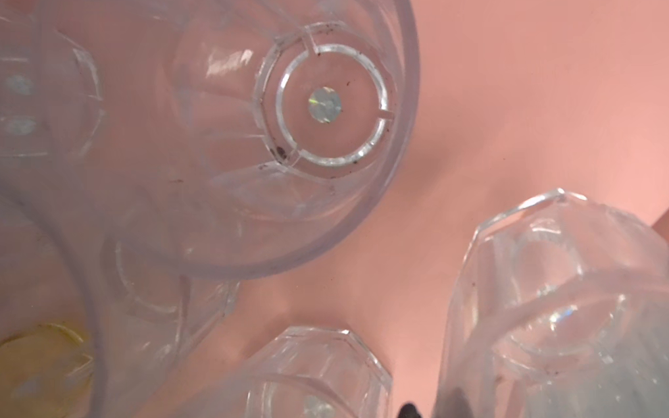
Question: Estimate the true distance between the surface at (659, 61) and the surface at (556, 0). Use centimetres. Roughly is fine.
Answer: 5cm.

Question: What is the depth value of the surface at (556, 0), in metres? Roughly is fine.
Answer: 0.16m.

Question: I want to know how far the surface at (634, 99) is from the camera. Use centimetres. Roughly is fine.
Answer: 15cm.

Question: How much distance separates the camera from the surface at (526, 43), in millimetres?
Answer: 161mm.

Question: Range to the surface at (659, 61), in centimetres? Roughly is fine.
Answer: 15cm.

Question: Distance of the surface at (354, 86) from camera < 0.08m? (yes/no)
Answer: No.

